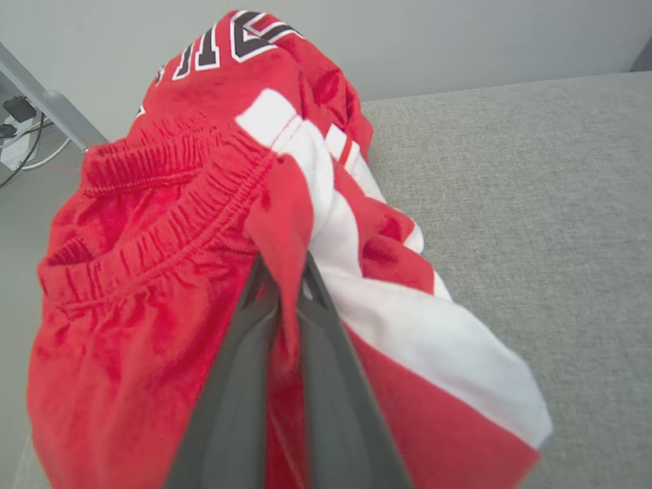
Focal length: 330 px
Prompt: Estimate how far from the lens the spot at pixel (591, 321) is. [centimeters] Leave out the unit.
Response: 14.8

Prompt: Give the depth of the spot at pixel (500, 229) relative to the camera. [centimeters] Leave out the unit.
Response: 17.5

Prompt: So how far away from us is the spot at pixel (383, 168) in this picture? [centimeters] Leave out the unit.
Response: 20.8

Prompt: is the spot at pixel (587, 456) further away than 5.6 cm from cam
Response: Yep.

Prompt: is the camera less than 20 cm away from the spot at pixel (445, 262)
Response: Yep.

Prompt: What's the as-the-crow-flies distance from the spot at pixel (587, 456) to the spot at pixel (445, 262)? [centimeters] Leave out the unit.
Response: 8.9

